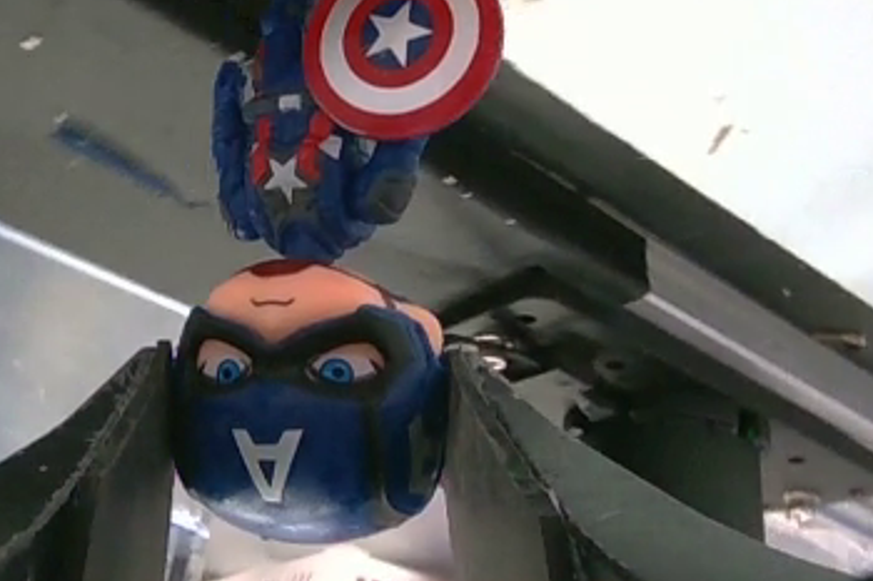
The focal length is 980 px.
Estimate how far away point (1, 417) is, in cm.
49.2
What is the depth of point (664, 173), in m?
0.264
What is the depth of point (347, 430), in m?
0.121
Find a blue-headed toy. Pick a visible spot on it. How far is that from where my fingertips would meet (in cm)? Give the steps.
Where the fingertips would meet: at (312, 356), depth ≈ 14.9 cm
Blue-headed toy: at (313, 387), depth ≈ 12.2 cm
Ahead = object depth - fingertip depth = 12.2 - 14.9 = -2.7 cm
Right of the fingertips ≈ 0.0 cm
Down from the fingertips ≈ 0.1 cm
Straight-line distance = √(ahead² + right² + down²) = √((-2.7)² + 0.0² + 0.1²) = 2.7 cm
